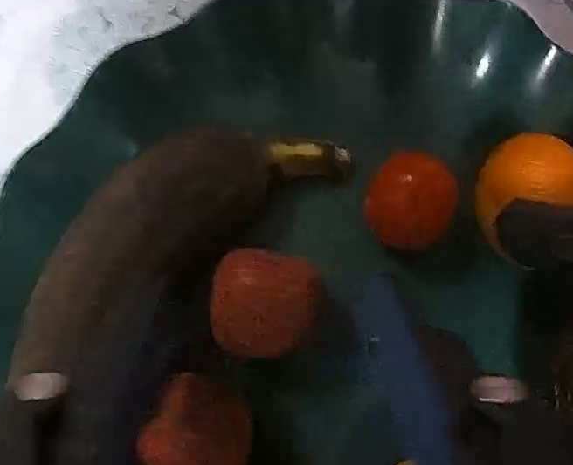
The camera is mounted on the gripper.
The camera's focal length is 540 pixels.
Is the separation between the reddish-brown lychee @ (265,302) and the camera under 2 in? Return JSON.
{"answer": false}
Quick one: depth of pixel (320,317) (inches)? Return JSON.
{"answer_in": 6.3}
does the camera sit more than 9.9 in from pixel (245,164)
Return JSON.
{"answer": false}
